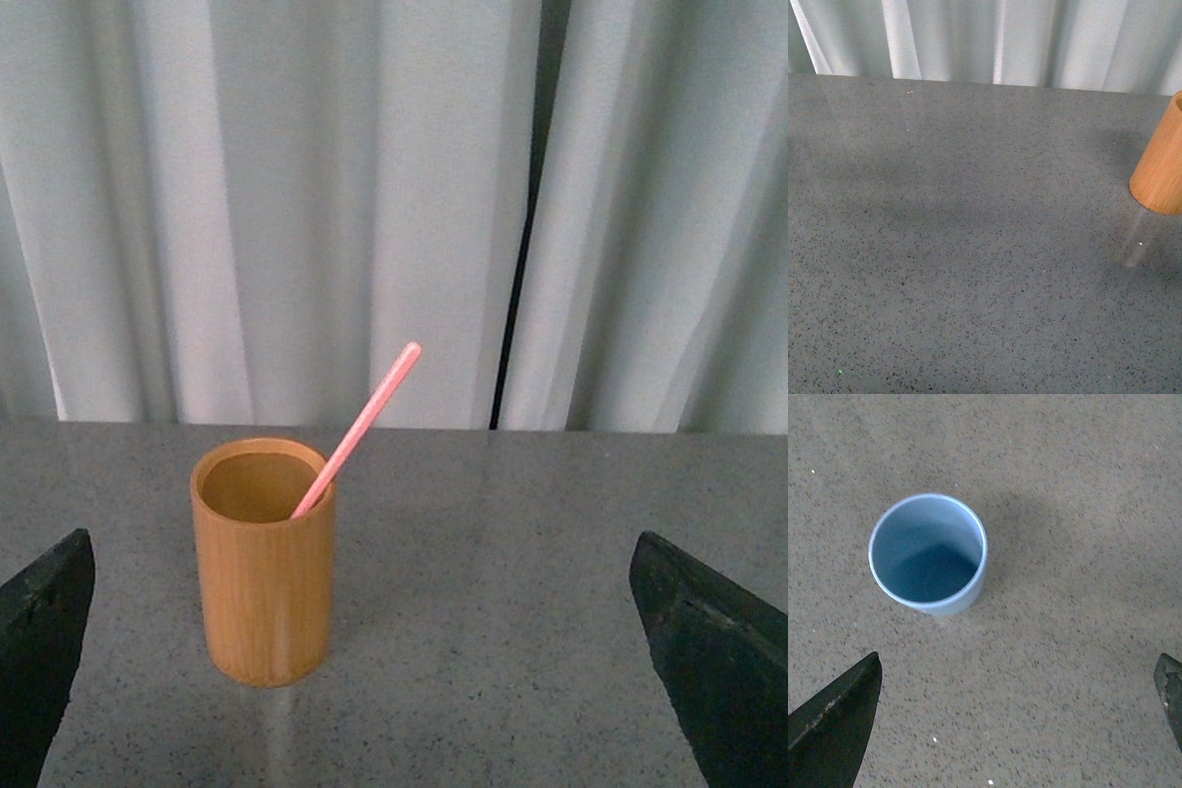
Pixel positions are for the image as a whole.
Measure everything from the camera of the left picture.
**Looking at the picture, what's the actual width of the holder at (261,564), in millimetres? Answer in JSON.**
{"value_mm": 73}

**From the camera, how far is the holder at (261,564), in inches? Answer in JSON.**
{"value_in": 13.2}

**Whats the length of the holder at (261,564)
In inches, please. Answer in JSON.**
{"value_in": 5.8}

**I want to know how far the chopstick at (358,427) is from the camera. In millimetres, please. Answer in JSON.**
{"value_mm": 335}

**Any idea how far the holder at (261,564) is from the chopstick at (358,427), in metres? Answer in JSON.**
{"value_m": 0.086}

